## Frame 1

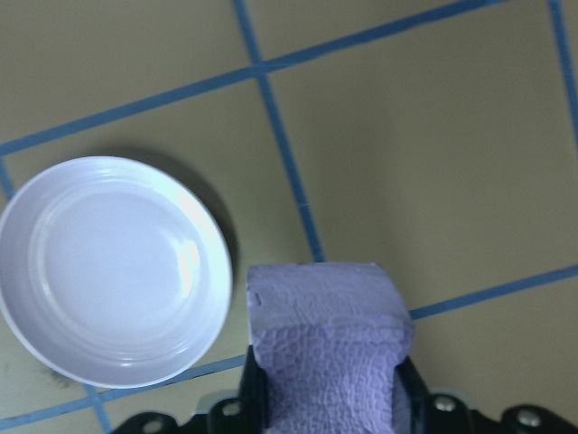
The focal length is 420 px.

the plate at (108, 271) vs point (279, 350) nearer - Point (279, 350).
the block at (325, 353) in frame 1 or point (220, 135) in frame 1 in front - The block at (325, 353) in frame 1.
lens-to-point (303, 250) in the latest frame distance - 0.364 metres.
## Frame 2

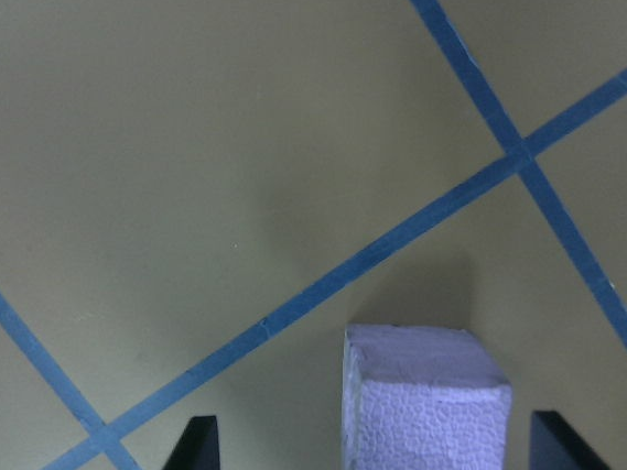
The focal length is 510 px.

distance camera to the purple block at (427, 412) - 0.182 metres.
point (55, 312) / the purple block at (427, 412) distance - 0.177 metres.
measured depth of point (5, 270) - 0.243 metres.
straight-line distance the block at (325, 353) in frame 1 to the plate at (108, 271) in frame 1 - 0.285 metres.
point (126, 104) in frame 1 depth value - 0.345 metres.
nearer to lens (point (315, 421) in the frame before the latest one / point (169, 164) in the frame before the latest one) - Point (315, 421) in the frame before the latest one.
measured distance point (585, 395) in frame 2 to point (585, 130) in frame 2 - 0.127 metres.
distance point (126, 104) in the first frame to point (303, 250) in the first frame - 0.192 metres.
